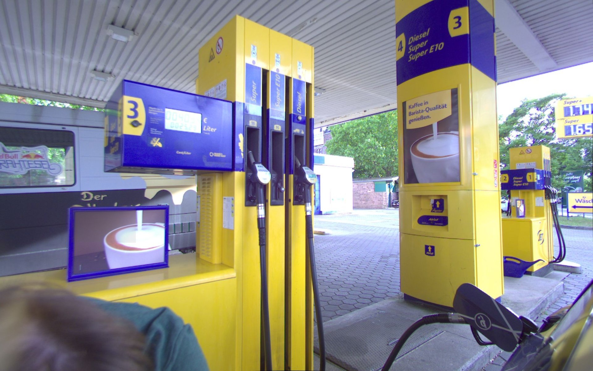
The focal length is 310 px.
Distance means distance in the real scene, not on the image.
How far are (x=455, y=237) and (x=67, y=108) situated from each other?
11.9 m

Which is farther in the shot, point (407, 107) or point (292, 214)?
point (292, 214)

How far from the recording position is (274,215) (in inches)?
421

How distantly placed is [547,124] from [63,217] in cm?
3193

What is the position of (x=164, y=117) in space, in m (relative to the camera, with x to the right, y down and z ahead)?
(-0.59, -0.29, 1.42)

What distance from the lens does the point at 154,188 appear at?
189 inches

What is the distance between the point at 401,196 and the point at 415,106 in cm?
105

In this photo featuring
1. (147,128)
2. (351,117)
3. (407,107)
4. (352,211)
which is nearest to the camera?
(147,128)

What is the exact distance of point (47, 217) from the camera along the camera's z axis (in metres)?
4.15

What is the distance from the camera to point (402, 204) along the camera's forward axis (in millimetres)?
3826

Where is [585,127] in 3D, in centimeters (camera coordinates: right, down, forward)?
(1543, -274, 1614)

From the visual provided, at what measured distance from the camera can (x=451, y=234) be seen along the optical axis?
12.0 m

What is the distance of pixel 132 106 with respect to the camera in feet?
4.34

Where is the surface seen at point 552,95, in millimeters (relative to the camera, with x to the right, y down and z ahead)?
(18429, -5915, 21740)

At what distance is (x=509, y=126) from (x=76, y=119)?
87.1ft

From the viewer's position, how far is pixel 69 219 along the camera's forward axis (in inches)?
169

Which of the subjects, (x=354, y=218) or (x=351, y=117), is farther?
(x=354, y=218)

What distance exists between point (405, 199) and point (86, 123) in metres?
4.61

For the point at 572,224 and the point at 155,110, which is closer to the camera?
the point at 155,110

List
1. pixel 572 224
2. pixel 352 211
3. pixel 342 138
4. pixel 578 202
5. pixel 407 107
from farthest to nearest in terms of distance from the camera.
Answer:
pixel 342 138
pixel 352 211
pixel 578 202
pixel 572 224
pixel 407 107

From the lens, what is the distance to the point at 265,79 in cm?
149

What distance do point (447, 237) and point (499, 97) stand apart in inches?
327

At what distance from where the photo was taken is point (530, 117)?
2450 centimetres
